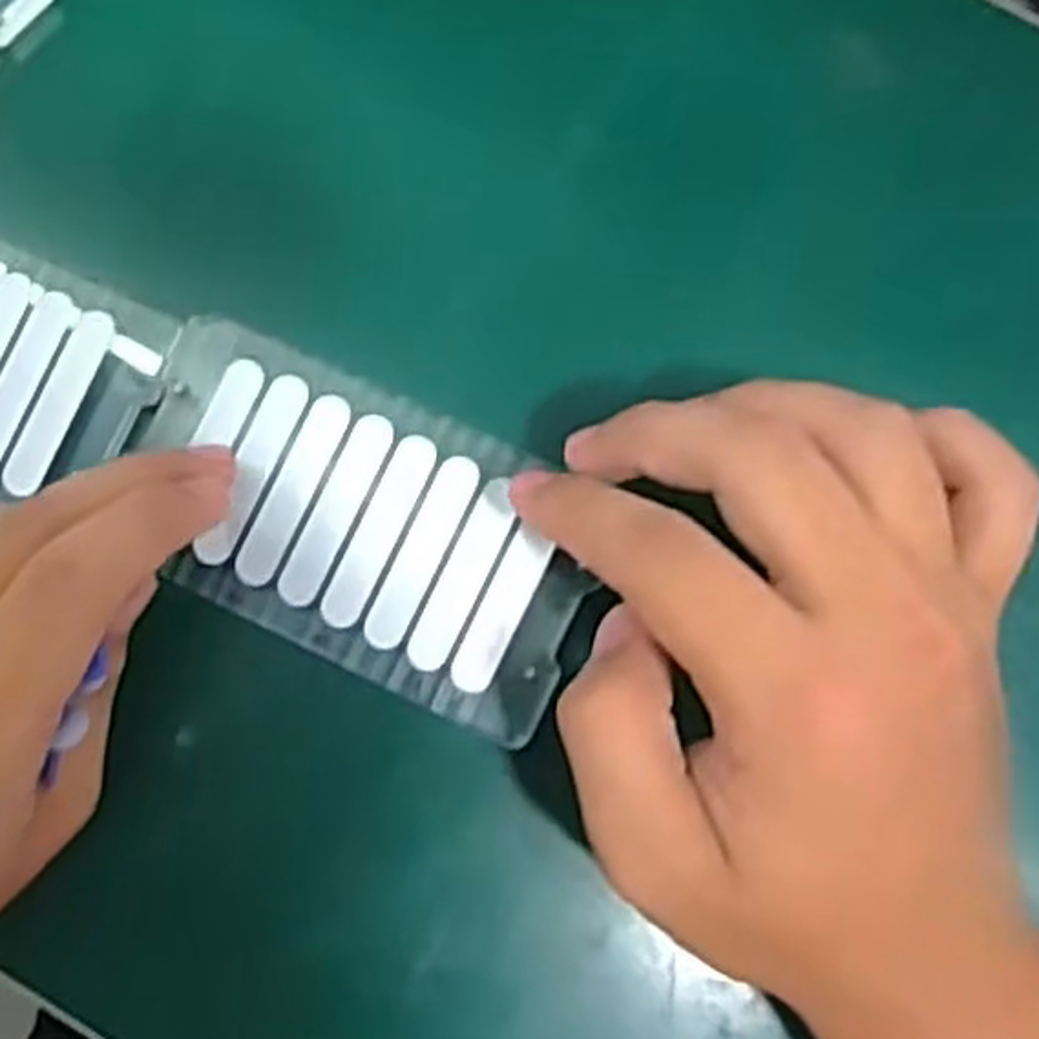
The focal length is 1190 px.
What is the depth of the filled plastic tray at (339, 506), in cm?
29.9
